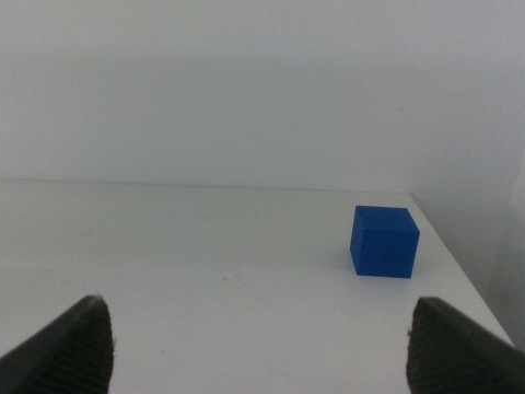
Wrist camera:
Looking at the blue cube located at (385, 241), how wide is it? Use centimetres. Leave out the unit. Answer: 6.1
